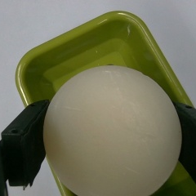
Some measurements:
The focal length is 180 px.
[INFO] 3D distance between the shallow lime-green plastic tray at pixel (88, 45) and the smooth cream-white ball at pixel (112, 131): 78 millimetres
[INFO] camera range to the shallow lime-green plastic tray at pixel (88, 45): 129 millimetres
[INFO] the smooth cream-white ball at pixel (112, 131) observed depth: 72 millimetres
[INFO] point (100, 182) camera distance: 73 millimetres
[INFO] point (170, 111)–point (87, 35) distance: 74 millimetres
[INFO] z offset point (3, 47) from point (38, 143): 80 millimetres
